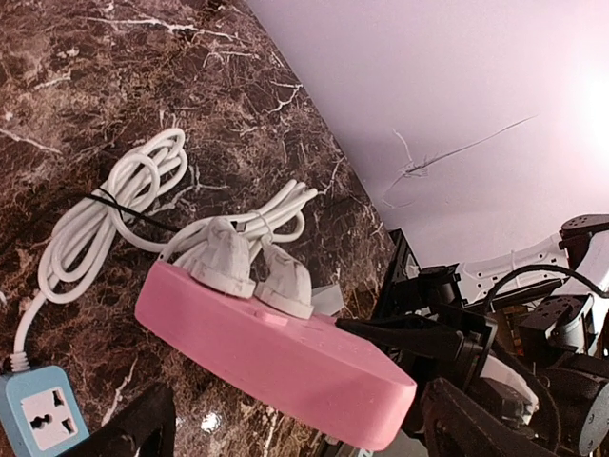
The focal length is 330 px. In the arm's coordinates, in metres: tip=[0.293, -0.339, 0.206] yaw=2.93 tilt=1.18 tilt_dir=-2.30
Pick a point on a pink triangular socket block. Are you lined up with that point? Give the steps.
Pink triangular socket block: at (318, 373)
Spot straight below the gripper: (108, 383)
Offset right in the picture ≈ 0.020 m
Offset up in the picture ≈ 0.011 m
Picture right, in the arm's axes = (cos(yaw), sin(yaw)) = (cos(2.93), sin(2.93)) = (-0.978, 0.210)
Picture up, in the arm's axes = (-sin(yaw), cos(yaw)) = (-0.210, -0.978)
Move = offset right · picture right + offset up · picture up = 0.020 · (-0.978, 0.210) + 0.011 · (-0.210, -0.978) = (-0.022, -0.007) m
Target = tip + move = (0.293, -0.339) + (-0.022, -0.007) = (0.271, -0.346) m
Distance to move = √((-0.022)² + (-0.007)²) = 0.023 m
Lined up (within 0.02 m)? 0.023 ≥ 0.02, so no
